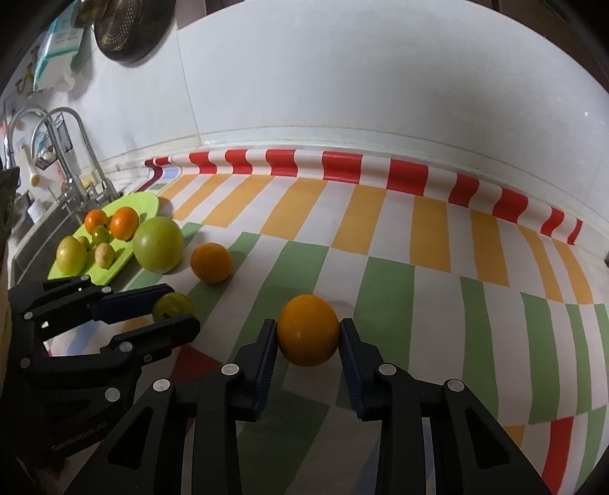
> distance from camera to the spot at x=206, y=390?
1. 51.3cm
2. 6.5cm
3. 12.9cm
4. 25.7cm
2.
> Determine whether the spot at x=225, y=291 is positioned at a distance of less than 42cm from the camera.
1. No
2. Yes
2.
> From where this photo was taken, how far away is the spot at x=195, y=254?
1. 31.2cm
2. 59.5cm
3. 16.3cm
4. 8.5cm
3.
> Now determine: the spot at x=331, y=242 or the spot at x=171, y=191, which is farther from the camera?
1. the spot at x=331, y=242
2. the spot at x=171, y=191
2.
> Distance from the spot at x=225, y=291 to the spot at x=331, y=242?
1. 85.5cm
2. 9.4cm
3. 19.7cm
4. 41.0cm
2.
